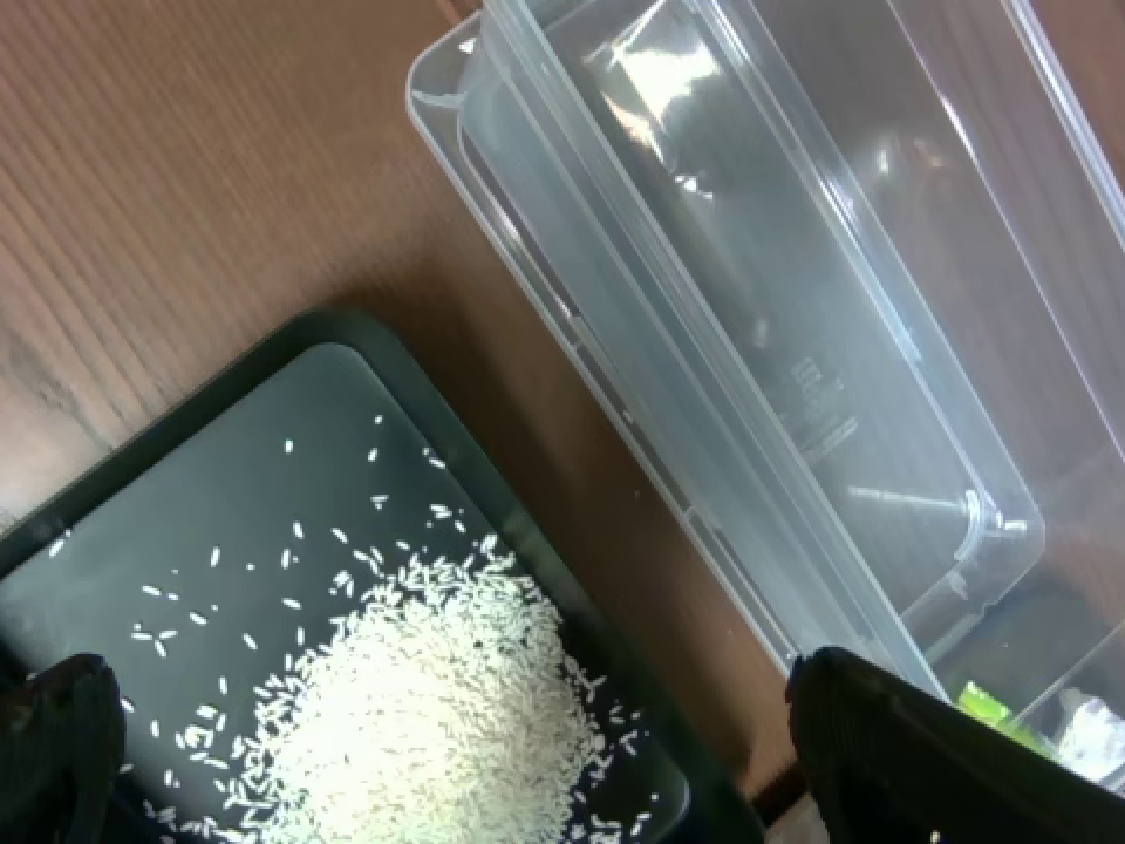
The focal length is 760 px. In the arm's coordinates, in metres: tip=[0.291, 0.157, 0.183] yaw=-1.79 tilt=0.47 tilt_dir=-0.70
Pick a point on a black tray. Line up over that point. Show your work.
Black tray: pixel (329, 390)
Where the gripper would land: (329, 495)
Gap right in the image ≈ 0.000 m
Gap up in the image ≈ 0.038 m
Image right, in the arm's axes = (cos(yaw), sin(yaw)) = (cos(-1.79), sin(-1.79)) = (-0.217, -0.976)
Image up, in the arm's axes = (-sin(yaw), cos(yaw)) = (0.976, -0.217)
Move = gap right × image right + gap up × image up = 0.000 × (-0.217, -0.976) + 0.038 × (0.976, -0.217) = (0.037, -0.008) m
Goal = tip + move = (0.291, 0.157) + (0.037, -0.008) = (0.328, 0.149) m
Length of the move = √(0.037² + (-0.008)²) = 0.038 m
Already lined up (within 0.02 m)? 0.038 ≥ 0.02, so no
